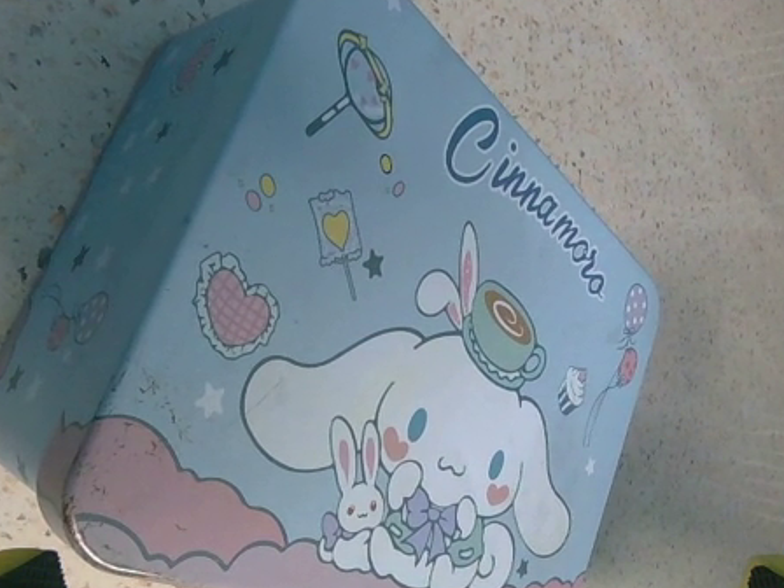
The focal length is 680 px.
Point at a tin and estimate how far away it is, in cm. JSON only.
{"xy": [352, 321], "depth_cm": 14.5}
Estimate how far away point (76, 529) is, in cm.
10.9
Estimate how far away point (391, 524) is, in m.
0.16
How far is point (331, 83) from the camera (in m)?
0.14
